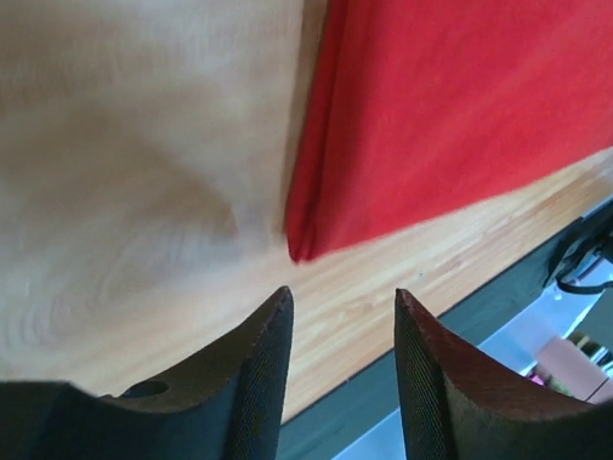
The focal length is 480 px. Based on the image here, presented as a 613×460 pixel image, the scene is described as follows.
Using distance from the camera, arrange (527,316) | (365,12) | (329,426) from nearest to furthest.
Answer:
(365,12) → (329,426) → (527,316)

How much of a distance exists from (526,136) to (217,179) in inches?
5.64

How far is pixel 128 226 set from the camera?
122 mm

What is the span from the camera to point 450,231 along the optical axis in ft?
0.81

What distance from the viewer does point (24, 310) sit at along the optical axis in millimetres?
120

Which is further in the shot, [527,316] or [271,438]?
[527,316]

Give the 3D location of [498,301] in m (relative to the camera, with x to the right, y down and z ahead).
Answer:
(0.164, 0.061, 0.391)

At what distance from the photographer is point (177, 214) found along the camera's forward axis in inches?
5.09

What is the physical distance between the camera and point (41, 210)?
10.6 centimetres

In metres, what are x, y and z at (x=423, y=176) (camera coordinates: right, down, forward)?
(0.043, -0.020, 0.173)

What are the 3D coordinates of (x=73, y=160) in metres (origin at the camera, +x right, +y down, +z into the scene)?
(-0.049, -0.014, 0.103)

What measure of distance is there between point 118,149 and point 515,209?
0.808 feet

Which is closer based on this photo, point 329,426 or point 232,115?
point 232,115

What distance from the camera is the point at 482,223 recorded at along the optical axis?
267mm

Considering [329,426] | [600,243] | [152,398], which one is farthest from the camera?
[600,243]

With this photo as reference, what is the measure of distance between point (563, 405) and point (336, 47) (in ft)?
0.31

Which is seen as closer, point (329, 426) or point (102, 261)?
point (102, 261)

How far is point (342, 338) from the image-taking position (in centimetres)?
24.9

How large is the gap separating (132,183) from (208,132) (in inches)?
0.84

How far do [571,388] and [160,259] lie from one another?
34.44 inches

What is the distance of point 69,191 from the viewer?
4.22 inches

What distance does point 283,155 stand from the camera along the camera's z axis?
0.14m

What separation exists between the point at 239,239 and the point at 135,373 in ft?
0.19
